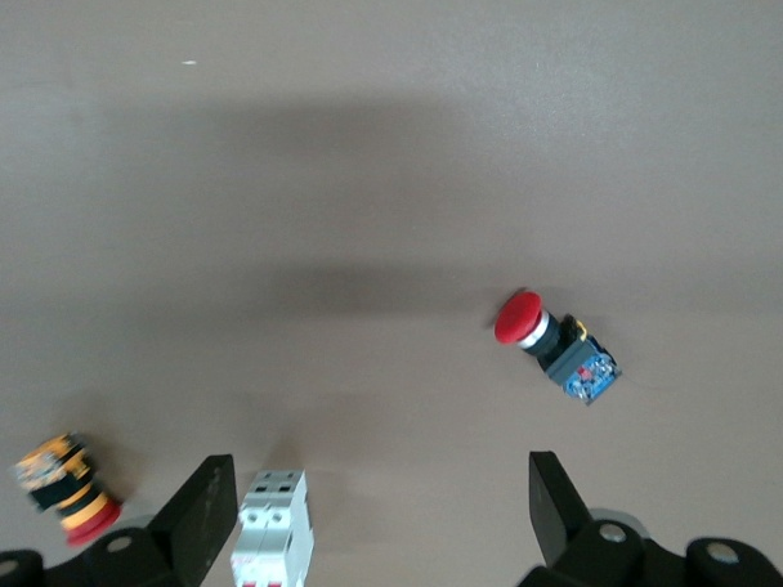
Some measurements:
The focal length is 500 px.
For the tool to point directly at the orange-black button near <58, 484>, does it move up or down in the camera picture?
Answer:
down
Say whether the white circuit breaker is less than 10cm from the pincer tips.
Answer:
nope
how far ahead along the gripper direction is the orange-black button near <58, 484>
Report lengths in centimetres. Leave out the unit.
Answer:
18.3
To get my fingers lined up with the orange-black button near <58, 484>, which way and how far do I move sideways? Report lengths in centimetres. Leave out the unit. Use signs: + is left.
Answer:
+24.5
What's the lateral misalignment of the red push button near <554, 343> relative to the jaws? Report lengths in centimetres. Leave out the unit. Positive means left.
Answer:
-9.9
